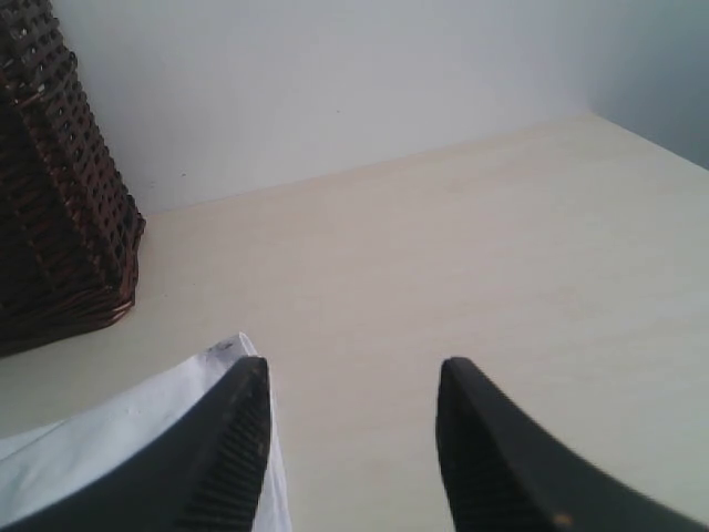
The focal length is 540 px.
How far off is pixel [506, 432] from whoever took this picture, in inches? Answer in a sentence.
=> In this image, the depth of pixel [506, 432] is roughly 3.4 in.
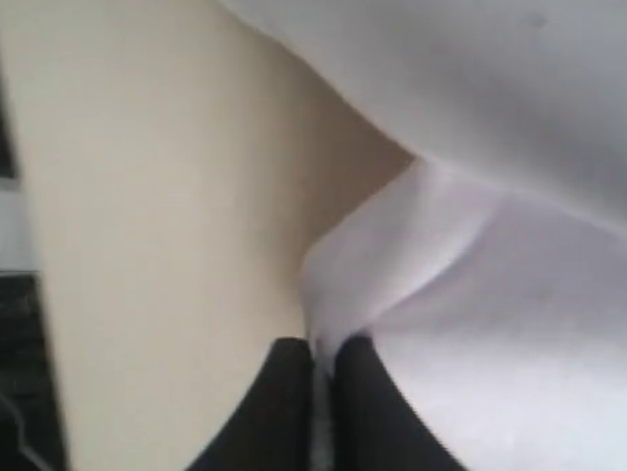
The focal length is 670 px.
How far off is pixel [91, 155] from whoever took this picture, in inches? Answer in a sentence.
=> In this image, the depth of pixel [91, 155] is roughly 6.6 in.
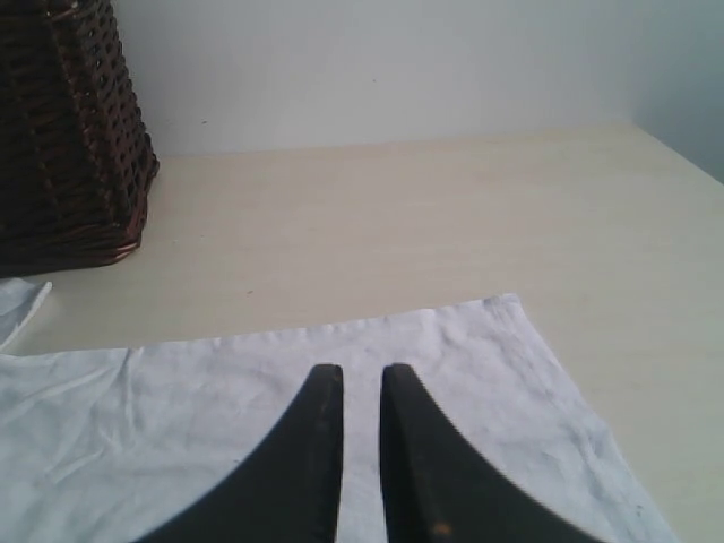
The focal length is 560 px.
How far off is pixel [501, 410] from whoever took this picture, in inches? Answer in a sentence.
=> In this image, the depth of pixel [501, 410] is roughly 13.3 in.
